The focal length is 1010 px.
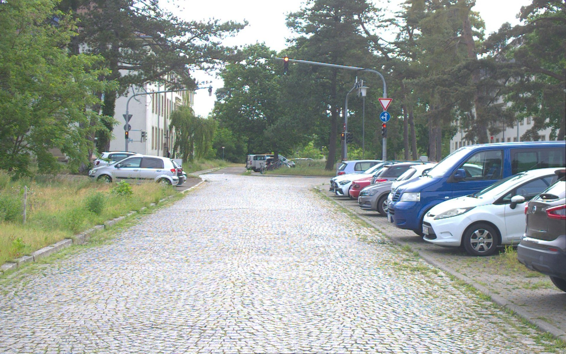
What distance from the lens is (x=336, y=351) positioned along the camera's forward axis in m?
8.09

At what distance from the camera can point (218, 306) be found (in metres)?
10.3

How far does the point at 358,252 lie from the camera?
1709cm

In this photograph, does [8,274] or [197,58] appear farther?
[197,58]

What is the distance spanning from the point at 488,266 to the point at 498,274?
39.2 inches

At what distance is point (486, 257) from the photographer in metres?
17.0

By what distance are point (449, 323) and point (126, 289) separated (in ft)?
13.0

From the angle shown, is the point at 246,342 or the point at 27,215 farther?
the point at 27,215

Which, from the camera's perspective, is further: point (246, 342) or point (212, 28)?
point (212, 28)

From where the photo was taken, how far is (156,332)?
881 cm

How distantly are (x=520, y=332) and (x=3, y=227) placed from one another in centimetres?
1091

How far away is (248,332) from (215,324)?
1.34 feet

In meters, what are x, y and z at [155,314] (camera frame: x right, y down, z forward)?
(-1.21, 1.35, 9.75)

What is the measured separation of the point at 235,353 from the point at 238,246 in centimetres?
925

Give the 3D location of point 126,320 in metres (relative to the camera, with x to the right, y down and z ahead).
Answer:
(-1.45, 1.37, 9.45)

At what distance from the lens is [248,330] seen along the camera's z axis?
29.2ft

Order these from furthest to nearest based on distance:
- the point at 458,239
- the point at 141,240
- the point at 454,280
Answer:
the point at 141,240 → the point at 458,239 → the point at 454,280

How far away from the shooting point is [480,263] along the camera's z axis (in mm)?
16095

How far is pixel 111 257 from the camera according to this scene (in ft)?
51.6

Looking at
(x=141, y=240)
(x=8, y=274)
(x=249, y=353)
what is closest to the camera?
(x=249, y=353)

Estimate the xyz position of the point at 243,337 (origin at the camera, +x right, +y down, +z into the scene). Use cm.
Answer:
(-32, 138, 856)

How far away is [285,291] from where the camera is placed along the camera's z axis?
11469 mm

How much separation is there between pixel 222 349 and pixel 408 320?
230cm
